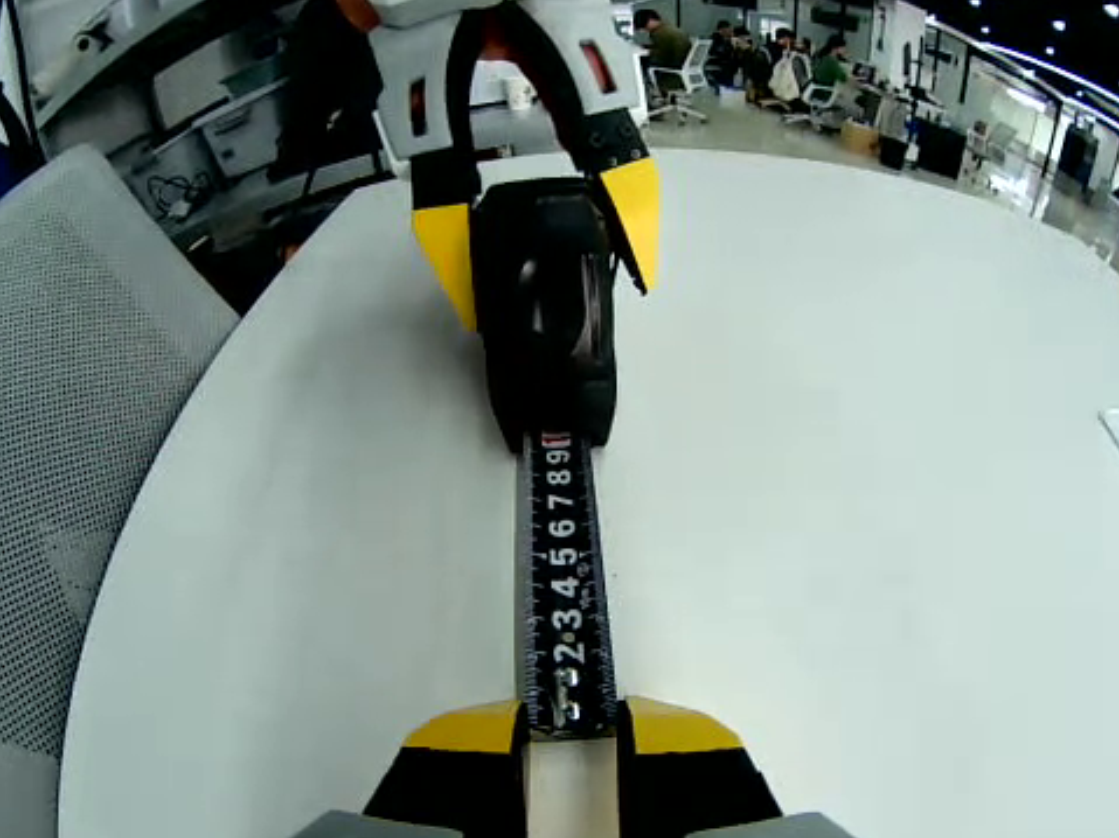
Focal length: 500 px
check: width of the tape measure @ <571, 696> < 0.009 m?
no

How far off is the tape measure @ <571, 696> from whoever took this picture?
0.111 m

